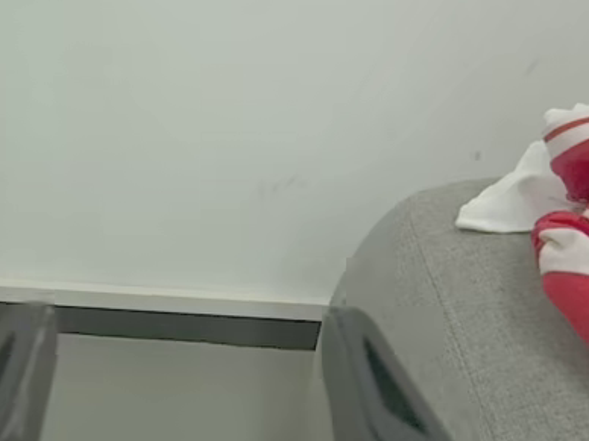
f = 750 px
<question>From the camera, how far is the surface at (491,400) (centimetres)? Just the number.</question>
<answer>33.5</answer>
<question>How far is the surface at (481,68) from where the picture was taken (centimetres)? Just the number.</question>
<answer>73.0</answer>
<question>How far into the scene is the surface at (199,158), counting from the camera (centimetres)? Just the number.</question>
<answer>76.0</answer>
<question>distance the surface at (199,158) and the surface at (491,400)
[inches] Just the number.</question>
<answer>19.1</answer>
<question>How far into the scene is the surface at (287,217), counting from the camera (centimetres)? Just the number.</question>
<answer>79.5</answer>
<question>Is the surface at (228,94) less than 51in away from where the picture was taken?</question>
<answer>Yes</answer>
